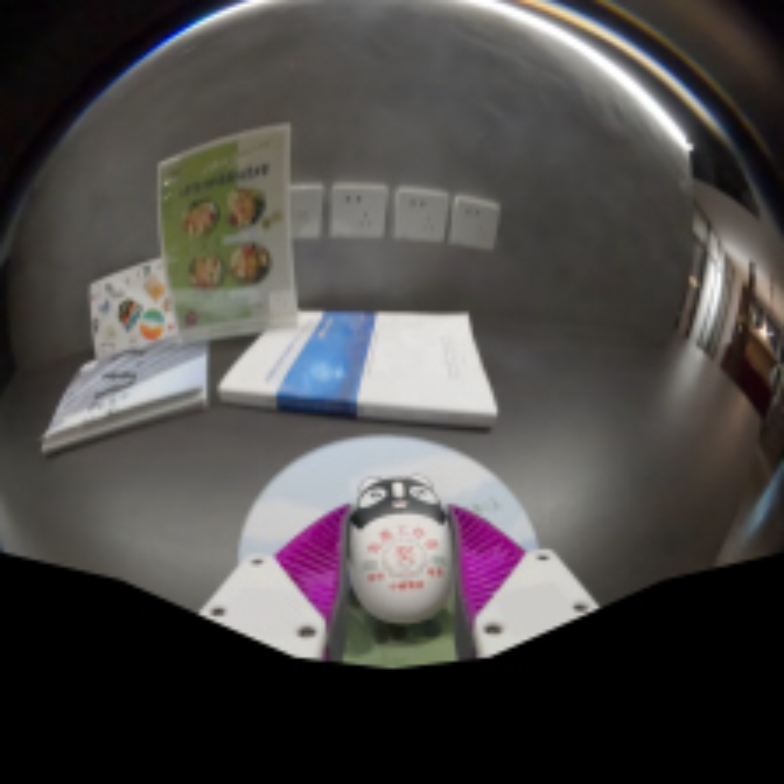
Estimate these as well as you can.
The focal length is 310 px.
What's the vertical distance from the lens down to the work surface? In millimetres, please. The camera is at 199 millimetres.
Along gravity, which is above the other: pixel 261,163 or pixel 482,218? It's pixel 261,163.
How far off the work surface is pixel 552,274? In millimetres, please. It's 117 millimetres up.
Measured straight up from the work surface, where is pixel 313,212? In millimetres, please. It's 189 millimetres up.
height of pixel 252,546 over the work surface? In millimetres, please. Its height is 0 millimetres.
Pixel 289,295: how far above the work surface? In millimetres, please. It's 69 millimetres up.
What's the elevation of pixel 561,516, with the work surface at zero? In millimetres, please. Its height is 0 millimetres.
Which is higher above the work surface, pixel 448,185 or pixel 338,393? Pixel 448,185 is higher.
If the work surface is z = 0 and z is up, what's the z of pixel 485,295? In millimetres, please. It's 51 millimetres up.
